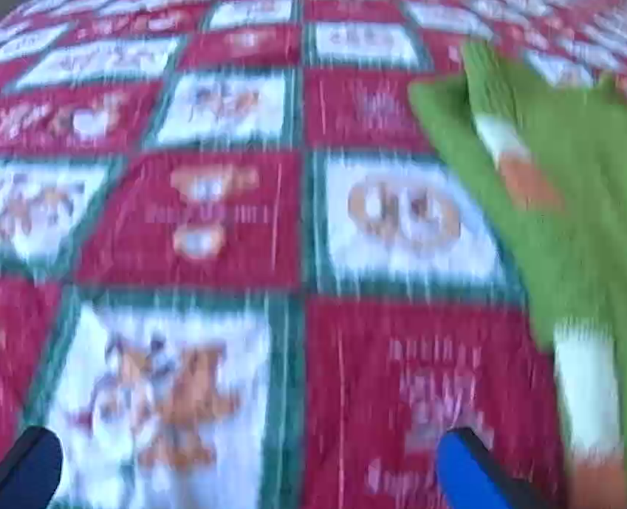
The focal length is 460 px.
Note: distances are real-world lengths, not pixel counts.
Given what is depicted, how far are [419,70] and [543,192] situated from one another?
0.156 meters

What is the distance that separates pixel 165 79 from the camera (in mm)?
282

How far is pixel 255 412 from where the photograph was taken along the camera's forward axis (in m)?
0.127

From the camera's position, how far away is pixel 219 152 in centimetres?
22.0

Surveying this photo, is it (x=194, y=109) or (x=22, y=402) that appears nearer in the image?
(x=22, y=402)

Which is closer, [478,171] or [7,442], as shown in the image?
[7,442]

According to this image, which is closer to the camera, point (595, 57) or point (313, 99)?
point (313, 99)

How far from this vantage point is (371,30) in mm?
352

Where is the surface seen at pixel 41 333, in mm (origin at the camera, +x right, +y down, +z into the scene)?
(-97, 27, 140)

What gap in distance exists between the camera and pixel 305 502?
0.357ft

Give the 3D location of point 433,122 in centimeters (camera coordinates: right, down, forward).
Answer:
(6.4, -6.9, 22.6)

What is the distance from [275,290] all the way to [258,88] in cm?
16.1

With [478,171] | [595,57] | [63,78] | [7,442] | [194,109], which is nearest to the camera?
[7,442]

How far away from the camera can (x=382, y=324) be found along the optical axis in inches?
5.95

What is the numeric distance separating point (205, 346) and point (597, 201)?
0.198m

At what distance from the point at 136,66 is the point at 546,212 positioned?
28.9 cm

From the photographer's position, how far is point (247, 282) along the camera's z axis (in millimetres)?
162

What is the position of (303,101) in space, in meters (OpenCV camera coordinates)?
(-0.004, -0.090, 0.257)

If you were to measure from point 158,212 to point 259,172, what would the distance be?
0.166 ft

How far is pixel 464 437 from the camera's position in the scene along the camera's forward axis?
0.101 metres

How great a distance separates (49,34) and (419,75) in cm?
38.7

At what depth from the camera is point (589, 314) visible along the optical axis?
0.451 feet

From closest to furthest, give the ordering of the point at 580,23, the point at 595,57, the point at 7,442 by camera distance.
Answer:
the point at 7,442
the point at 595,57
the point at 580,23
